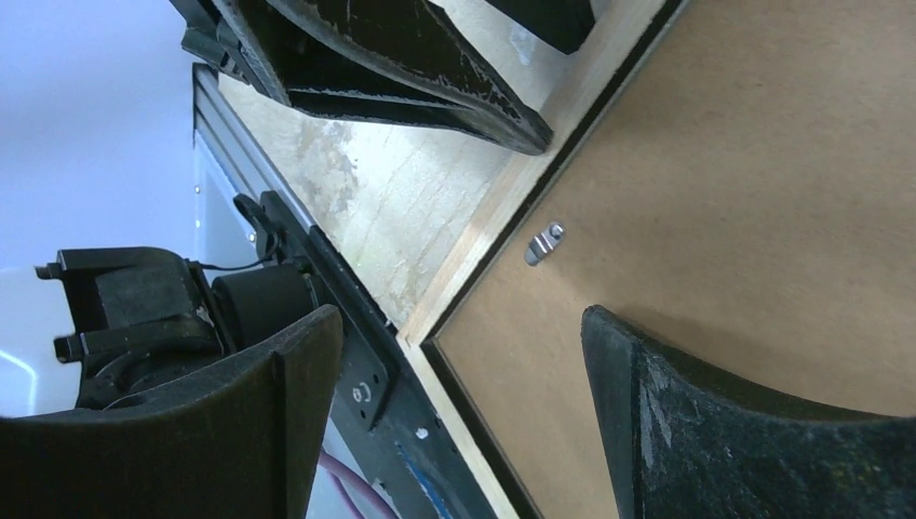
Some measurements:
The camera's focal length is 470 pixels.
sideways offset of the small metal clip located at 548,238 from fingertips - 3 centimeters to the right
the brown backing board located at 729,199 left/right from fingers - 7 centimeters to the right
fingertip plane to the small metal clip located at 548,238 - 4 centimeters
